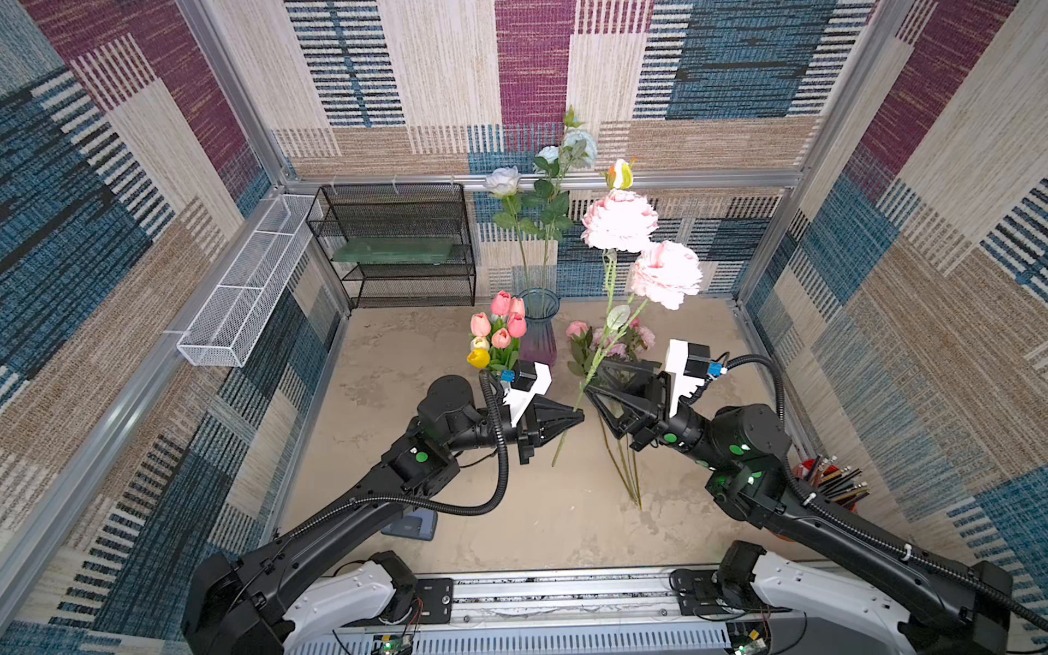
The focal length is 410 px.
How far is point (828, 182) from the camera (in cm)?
90.6
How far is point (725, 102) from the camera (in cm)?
84.9
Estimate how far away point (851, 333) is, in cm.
85.5
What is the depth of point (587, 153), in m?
0.839
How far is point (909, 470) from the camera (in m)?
0.731
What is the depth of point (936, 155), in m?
0.664
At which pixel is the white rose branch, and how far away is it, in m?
(539, 203), 0.898 m
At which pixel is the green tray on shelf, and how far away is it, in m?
(373, 249), 0.994 m
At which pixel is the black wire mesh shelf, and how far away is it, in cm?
(388, 243), 107.8 cm
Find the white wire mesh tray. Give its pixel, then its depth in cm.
(234, 319), 73.1 cm
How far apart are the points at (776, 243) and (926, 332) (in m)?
0.469
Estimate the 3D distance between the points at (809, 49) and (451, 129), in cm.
70.7
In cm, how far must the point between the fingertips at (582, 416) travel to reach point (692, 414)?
15.5
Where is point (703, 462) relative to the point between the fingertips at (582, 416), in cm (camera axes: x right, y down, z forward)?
14.5, 4.4, -7.8
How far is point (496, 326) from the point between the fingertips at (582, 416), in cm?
24.9
